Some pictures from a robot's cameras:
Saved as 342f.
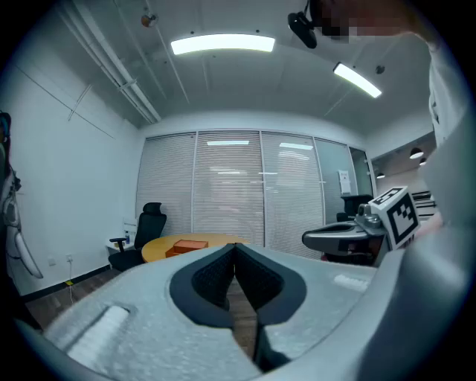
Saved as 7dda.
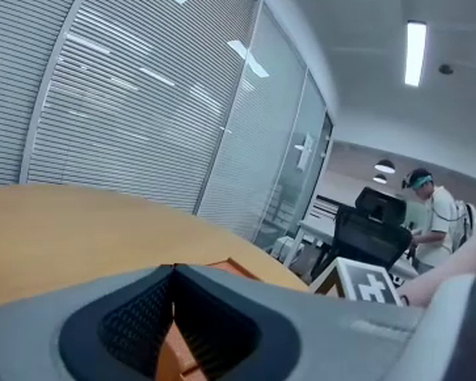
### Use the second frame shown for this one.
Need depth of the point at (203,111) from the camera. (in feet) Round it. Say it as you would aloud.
Four feet

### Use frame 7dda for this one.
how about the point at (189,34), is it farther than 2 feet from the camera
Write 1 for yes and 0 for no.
1

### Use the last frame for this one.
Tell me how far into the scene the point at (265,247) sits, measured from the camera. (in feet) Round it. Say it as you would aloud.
Ten feet

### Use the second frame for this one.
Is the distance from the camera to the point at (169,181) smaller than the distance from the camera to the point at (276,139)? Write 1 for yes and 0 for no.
1

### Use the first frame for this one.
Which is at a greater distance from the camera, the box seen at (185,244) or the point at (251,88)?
The point at (251,88)

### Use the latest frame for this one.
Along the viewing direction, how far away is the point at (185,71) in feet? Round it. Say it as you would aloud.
Three feet

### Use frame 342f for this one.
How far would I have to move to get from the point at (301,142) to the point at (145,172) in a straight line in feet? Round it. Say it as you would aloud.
Ten feet

